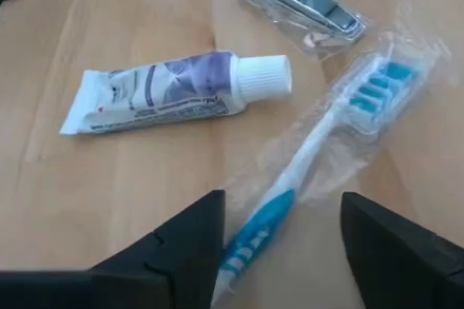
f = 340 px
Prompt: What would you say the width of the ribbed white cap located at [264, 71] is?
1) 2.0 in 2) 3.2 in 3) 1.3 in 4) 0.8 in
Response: 4

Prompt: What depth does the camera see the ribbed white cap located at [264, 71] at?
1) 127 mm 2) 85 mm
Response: 1

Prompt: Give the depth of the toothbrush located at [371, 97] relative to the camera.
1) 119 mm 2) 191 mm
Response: 1

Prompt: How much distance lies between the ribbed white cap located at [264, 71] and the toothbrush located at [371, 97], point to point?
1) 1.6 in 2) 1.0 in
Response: 1

